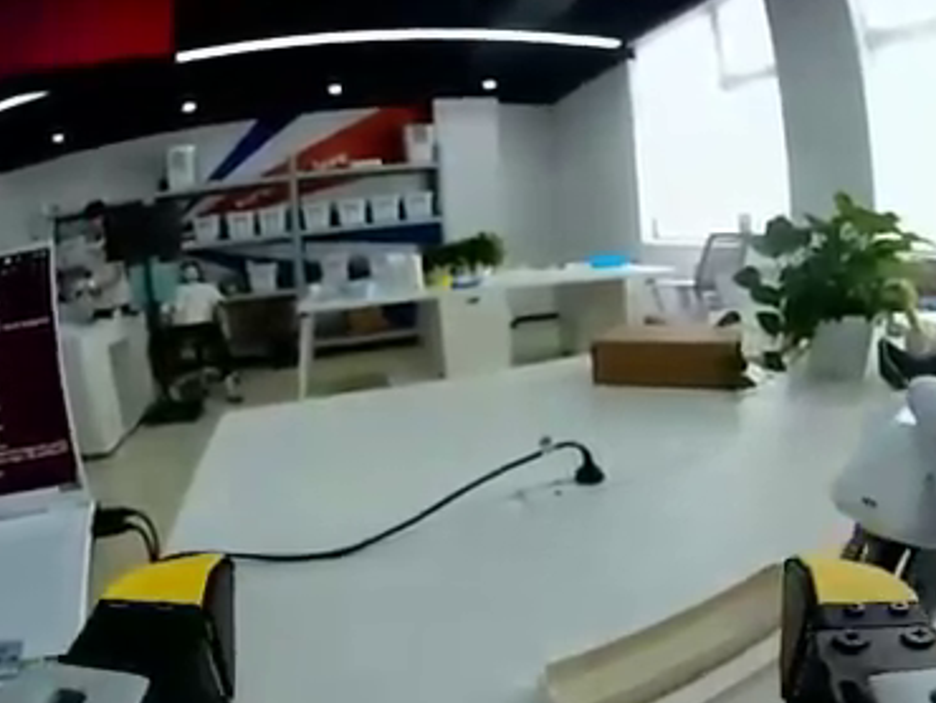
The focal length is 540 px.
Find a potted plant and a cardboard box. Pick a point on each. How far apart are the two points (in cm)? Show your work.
Potted plant: at (838, 274), depth ≈ 88.2 cm
Cardboard box: at (641, 355), depth ≈ 98.7 cm
Offset in the image plane ≈ 39.5 cm
Depth offset = 98.7 - 88.2 = 10.5 cm
Distance = √(offset in the image plane² + depth offset²) = √(39.5² + 10.5²) = 40.9 cm
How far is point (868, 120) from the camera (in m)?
2.391
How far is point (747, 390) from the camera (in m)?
0.897
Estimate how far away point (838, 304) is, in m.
0.887
